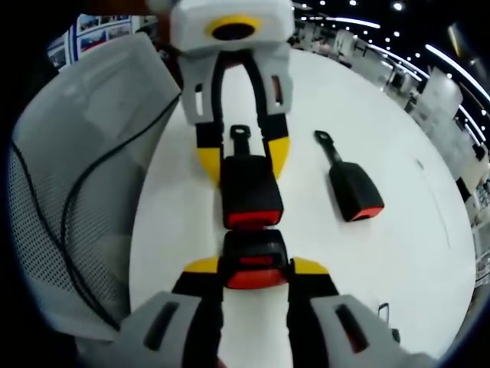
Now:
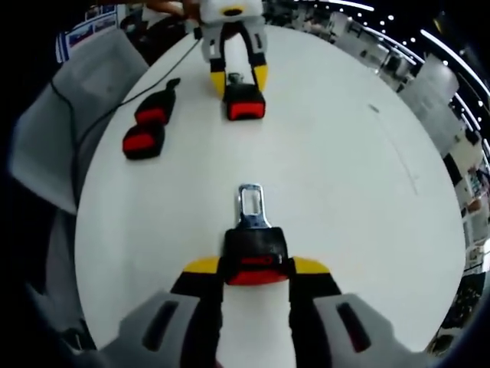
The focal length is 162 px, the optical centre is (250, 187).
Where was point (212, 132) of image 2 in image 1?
[326, 235]
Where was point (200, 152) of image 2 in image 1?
hidden
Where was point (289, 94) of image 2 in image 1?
[369, 164]
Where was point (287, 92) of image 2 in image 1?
[366, 160]
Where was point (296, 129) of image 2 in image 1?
[387, 217]
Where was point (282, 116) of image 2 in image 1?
hidden
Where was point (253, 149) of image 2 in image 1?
[365, 253]
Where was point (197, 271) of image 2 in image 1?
on the gripper
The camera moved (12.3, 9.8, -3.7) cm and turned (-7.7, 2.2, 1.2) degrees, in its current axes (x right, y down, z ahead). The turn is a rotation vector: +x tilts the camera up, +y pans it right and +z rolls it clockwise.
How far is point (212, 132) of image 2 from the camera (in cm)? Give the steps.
Same point in image 1: (326, 235)
Lens distortion: too large to triangulate
Estimated depth ≈ 19.5 cm
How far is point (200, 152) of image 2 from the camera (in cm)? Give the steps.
Same point in image 1: hidden, so can't triangulate
Estimated depth ≈ 17.8 cm
